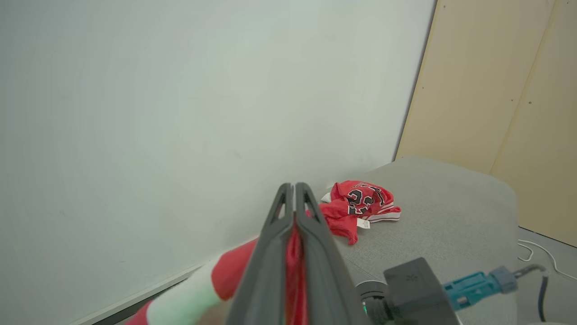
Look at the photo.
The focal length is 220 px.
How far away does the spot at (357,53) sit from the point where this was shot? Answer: It's 96.3 cm away.
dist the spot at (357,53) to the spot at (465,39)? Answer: They're about 67.2 cm apart.
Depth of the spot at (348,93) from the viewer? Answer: Estimated at 100.9 cm.
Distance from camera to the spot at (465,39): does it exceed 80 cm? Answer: yes
